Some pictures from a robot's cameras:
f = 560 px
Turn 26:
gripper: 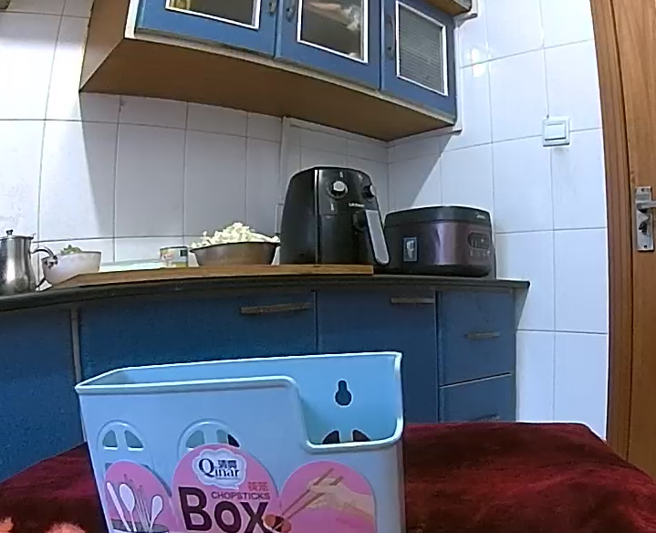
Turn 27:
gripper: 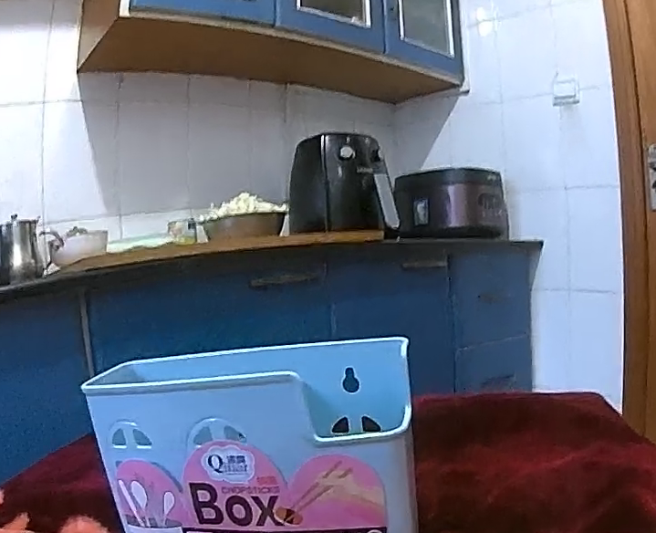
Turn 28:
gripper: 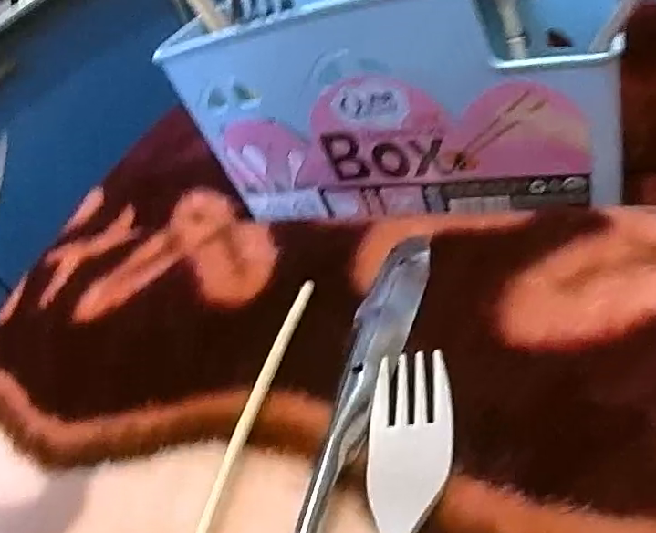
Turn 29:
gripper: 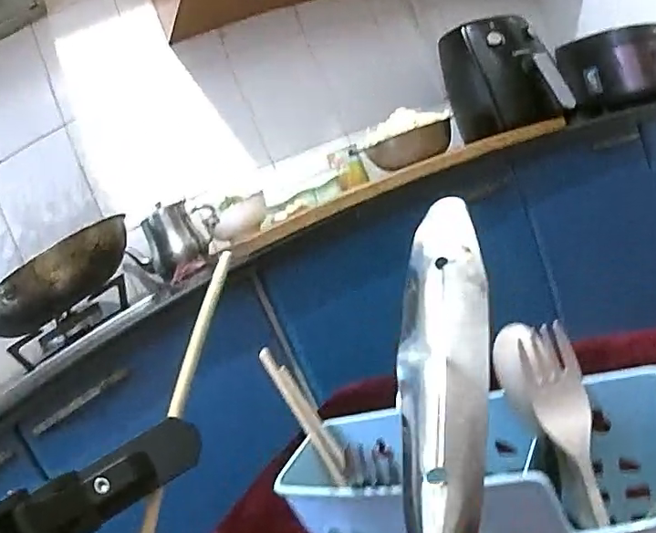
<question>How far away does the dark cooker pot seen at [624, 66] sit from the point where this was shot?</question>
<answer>1.2 m</answer>
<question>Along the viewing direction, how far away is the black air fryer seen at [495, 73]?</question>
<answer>1.1 m</answer>
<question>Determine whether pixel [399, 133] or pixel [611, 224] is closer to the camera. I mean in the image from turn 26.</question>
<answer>pixel [611, 224]</answer>
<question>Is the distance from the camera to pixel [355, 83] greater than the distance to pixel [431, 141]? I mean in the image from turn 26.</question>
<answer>no</answer>
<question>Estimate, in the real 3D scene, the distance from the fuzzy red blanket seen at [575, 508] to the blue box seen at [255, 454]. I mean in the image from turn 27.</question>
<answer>0.2 m</answer>
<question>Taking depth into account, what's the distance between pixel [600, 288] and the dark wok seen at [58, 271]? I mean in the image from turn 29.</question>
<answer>1.0 m</answer>
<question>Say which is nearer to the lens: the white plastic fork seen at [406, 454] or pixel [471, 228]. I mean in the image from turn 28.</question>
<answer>the white plastic fork seen at [406, 454]</answer>
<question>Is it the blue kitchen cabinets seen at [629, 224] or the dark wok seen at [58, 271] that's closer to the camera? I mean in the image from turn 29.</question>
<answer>the dark wok</answer>
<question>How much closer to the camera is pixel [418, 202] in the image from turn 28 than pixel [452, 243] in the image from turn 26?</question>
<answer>1.3 m</answer>
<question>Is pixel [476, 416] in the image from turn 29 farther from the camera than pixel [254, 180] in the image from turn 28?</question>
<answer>no</answer>
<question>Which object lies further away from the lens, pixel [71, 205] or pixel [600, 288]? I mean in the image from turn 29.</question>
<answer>pixel [71, 205]</answer>
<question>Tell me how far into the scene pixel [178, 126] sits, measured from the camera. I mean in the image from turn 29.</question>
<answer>1.2 m</answer>
